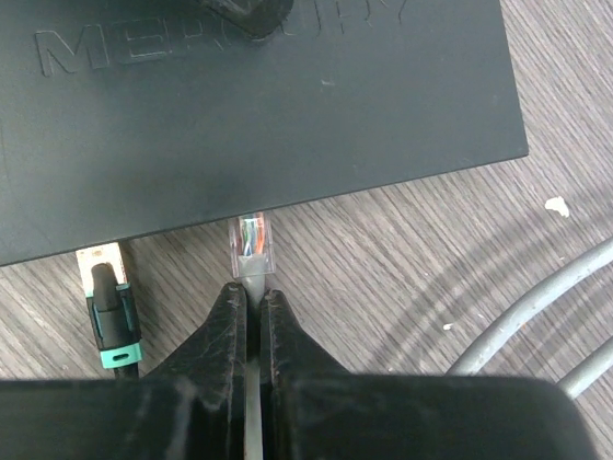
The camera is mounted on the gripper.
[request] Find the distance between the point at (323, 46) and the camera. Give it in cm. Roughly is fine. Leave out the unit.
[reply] 13
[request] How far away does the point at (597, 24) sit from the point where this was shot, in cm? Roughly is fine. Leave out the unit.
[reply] 19
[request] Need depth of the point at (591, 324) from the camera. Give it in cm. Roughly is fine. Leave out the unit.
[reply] 19
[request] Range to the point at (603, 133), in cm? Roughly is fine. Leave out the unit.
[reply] 19
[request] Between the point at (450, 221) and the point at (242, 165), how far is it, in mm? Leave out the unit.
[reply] 82
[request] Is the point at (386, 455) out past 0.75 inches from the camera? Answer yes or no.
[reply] Yes.
